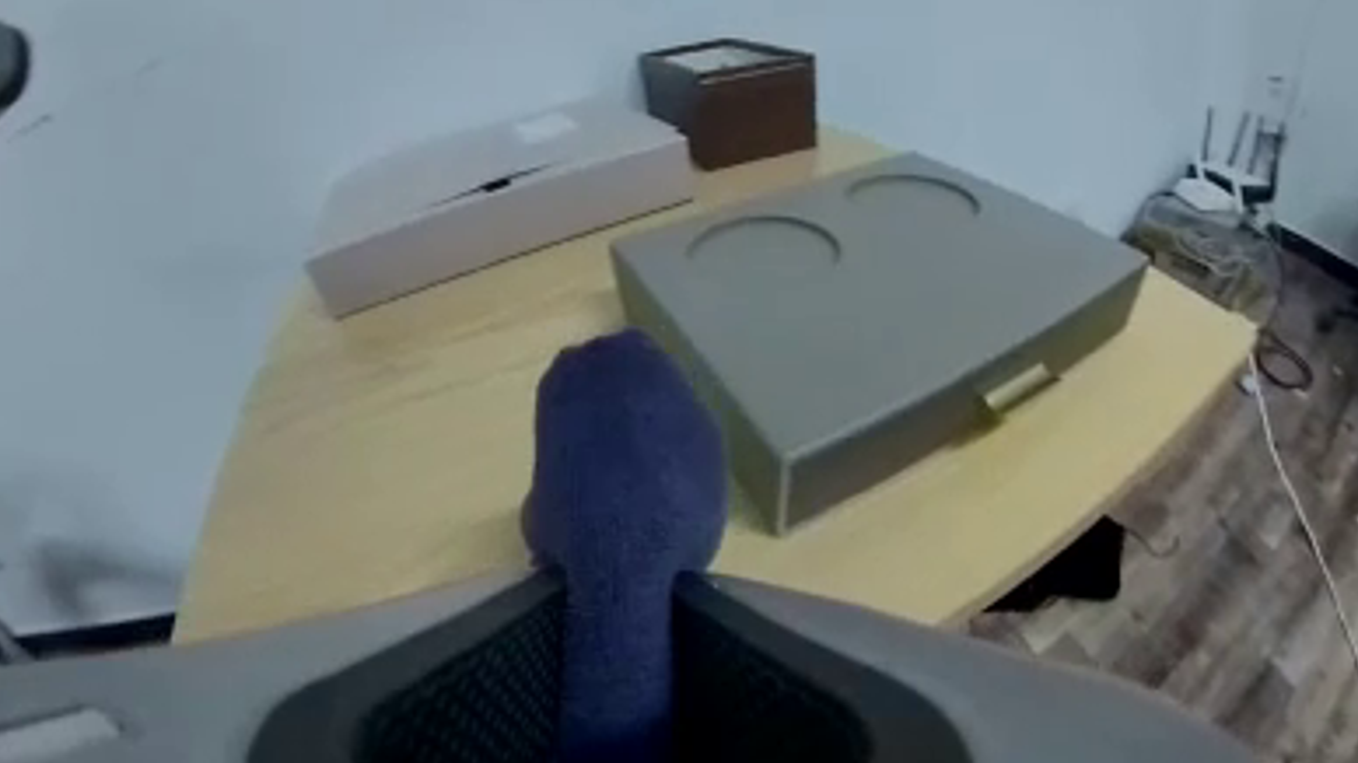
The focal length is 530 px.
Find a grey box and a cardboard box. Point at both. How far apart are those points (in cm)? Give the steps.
Grey box: pixel (883, 309), depth ≈ 22.2 cm
Cardboard box: pixel (453, 204), depth ≈ 38.7 cm
Gap across the image ≈ 25.9 cm
Depth gap = 38.7 - 22.2 = 16.5 cm
Straight-line distance = sqrt(gap across the image^2 + depth gap^2) = sqrt(25.9^2 + 16.5^2) = 30.7 cm
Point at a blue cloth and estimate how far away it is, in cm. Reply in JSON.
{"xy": [624, 509], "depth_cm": 10.1}
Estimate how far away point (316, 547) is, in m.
0.22
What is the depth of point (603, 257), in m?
0.41
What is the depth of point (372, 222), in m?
0.39
